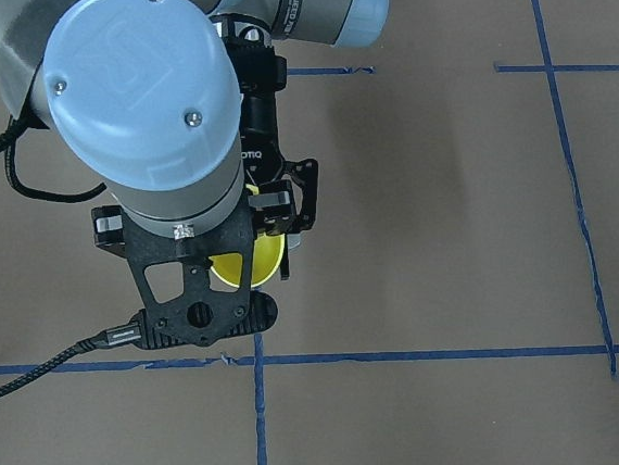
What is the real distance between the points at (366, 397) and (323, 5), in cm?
40.7
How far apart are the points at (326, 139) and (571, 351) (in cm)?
39.5
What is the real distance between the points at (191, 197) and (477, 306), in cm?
58.3
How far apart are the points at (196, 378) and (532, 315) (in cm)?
39.4
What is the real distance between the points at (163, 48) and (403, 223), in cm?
64.4
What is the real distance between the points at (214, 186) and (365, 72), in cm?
68.9
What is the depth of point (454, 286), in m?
0.884
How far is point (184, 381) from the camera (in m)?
0.819
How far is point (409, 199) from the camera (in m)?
0.929
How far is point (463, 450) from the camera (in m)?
0.807
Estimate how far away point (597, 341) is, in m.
0.862
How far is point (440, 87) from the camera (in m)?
1.006
